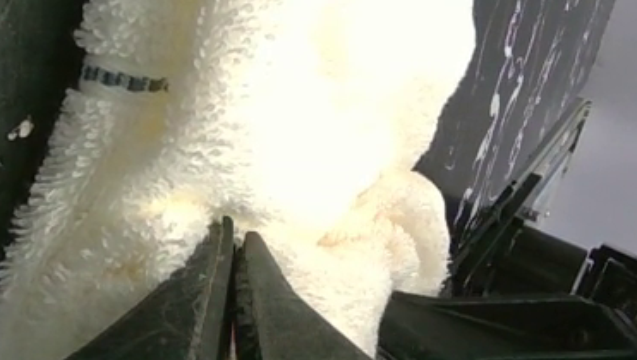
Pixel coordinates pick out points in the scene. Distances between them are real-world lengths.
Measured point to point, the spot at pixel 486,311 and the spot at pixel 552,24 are eleven inches apart.
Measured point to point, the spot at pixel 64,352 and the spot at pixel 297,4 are three inches apart.
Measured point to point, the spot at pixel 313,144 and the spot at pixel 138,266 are two inches apart.
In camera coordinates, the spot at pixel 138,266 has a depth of five inches.
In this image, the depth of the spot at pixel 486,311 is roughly nine inches.
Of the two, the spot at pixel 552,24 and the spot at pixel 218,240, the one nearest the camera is the spot at pixel 218,240.
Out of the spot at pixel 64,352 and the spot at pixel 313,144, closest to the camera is the spot at pixel 64,352.
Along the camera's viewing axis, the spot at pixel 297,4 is five inches out.
